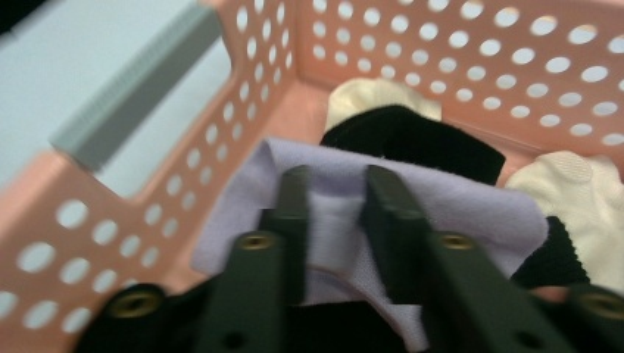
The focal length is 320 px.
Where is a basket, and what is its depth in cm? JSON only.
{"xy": [517, 62], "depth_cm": 15.0}
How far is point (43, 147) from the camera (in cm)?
21.0
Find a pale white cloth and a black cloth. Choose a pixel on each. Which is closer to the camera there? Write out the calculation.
Pale white cloth: at (362, 94), depth ≈ 18.2 cm
Black cloth: at (389, 133), depth ≈ 12.8 cm
Compare the depths: 12.8 < 18.2
Closer: black cloth
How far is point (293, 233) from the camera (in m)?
0.075
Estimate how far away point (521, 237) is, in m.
0.084
